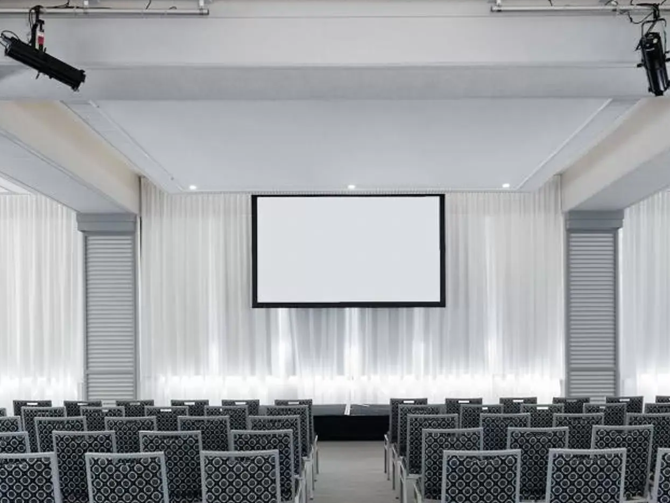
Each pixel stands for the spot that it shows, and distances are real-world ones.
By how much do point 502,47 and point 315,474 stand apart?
4.81 metres

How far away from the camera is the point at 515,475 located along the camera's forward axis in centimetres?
454

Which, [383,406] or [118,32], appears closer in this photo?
[118,32]

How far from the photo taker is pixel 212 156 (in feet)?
38.2

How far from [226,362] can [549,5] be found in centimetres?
999

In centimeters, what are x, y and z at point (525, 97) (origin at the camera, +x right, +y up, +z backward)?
(177, 141, -799)

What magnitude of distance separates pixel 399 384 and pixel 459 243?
2.77 metres

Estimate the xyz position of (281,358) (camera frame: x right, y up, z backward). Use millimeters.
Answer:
(-961, -1943, -15346)

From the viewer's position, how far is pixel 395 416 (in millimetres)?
8983

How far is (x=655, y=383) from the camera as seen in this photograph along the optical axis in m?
15.3

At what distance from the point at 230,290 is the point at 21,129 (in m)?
6.36

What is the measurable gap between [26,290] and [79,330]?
1252 millimetres

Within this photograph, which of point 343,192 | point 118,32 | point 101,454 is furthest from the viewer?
point 343,192

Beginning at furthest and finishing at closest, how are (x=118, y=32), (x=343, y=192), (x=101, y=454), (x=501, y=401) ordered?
(x=343, y=192) > (x=501, y=401) > (x=118, y=32) > (x=101, y=454)

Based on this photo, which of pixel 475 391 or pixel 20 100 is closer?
pixel 20 100

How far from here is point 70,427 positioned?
716 centimetres

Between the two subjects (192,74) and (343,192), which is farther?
(343,192)

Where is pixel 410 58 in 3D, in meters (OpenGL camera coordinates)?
(0.63, 1.57, -7.14)

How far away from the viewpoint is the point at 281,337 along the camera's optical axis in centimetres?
1539

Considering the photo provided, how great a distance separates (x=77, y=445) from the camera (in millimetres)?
5722

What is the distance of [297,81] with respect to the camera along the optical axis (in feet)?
24.8

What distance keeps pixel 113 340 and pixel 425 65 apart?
902 cm

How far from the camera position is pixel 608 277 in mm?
14418
